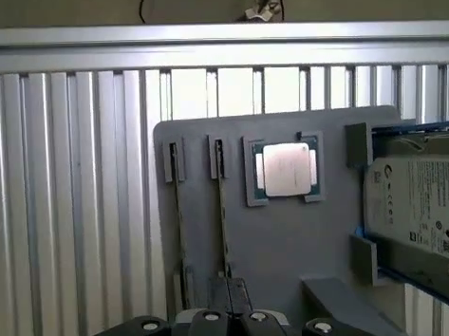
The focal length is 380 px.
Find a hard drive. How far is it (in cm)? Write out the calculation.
Pixel: (433, 177)
Edges: (431, 126), (431, 291)
Size in the image = 291 - 126 = 165 px
True size ~ 10.3 cm
Depth = focal length * true size / size in the image = 380 * 10.3 / 165 = 23.7 cm
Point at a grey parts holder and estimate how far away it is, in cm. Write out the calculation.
Pixel: (281, 242)
Edges: (161, 227), (361, 213)
Size in the image = sqrt((361 - 161)**2 + (227 - 213)**2) = 200 px
True size ~ 17.1 cm
Depth = focal length * true size / size in the image = 380 * 17.1 / 200 = 32.5 cm
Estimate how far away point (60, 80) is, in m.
0.315
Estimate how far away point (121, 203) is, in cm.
32.4
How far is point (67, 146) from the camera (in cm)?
31.9
